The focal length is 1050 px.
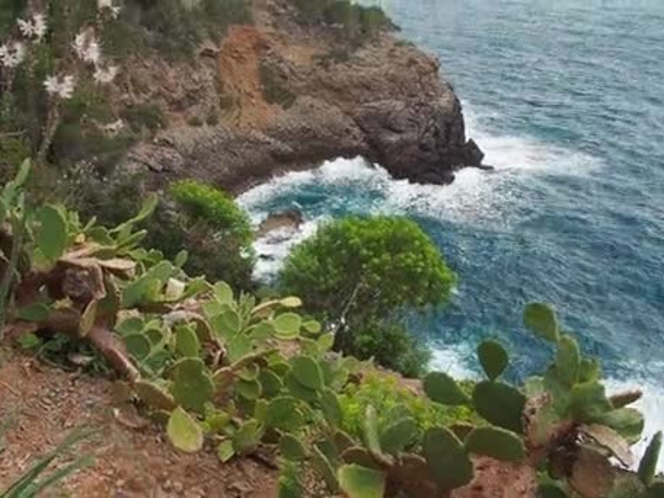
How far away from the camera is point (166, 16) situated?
99.4ft

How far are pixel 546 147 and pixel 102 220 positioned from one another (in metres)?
21.7

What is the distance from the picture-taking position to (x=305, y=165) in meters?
30.7

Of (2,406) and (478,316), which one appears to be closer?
(2,406)

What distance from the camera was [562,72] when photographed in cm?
4183

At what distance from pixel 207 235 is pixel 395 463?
1356 centimetres

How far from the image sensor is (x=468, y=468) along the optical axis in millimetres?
4456

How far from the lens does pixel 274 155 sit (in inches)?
1184

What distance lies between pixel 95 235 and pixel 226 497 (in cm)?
236

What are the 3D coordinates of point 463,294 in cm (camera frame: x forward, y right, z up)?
(2370, 294, -103)

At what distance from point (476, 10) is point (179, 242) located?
3554 centimetres

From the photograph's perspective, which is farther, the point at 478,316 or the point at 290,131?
the point at 290,131

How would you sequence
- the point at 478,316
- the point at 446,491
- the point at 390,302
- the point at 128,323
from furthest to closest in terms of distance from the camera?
the point at 478,316 > the point at 390,302 > the point at 128,323 > the point at 446,491

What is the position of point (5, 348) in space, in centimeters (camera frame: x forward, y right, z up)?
(545, -171, -52)

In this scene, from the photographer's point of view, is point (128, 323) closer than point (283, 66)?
Yes

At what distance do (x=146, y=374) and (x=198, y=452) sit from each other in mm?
535

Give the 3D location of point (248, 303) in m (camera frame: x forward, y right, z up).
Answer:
(6.67, -0.53, -0.35)

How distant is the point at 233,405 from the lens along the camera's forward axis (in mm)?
5632

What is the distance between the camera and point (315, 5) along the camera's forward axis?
35537 mm

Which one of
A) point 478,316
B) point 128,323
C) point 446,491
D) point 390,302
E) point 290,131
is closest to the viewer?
point 446,491

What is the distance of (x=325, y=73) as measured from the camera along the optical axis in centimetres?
3286

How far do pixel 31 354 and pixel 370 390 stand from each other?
2.07 meters

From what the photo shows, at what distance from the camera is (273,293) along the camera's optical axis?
1453 cm
